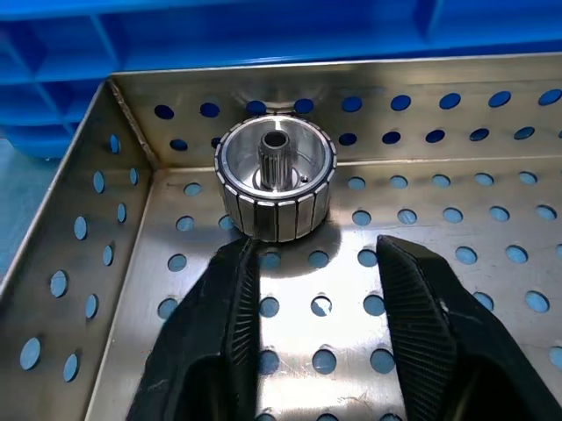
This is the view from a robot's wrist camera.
distance camera to the surface at (176, 103): 108 millimetres.
deeper of the surface at (152, 53) and the surface at (449, 268): The surface at (152, 53).
range to the surface at (73, 217): 87 millimetres.
the surface at (313, 25) distance to camera: 102 millimetres.
